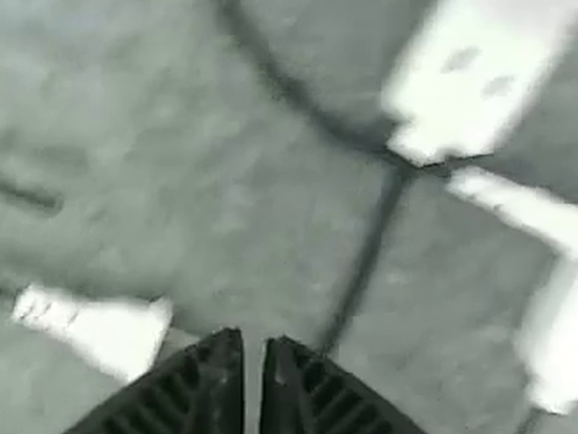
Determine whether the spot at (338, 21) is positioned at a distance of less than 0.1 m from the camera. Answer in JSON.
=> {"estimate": false}
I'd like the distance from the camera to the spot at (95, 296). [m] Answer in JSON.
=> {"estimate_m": 0.231}
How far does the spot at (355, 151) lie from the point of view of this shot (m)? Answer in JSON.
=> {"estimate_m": 0.224}
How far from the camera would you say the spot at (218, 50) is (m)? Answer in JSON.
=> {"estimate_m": 0.219}
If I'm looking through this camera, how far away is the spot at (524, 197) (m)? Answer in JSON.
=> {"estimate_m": 0.216}
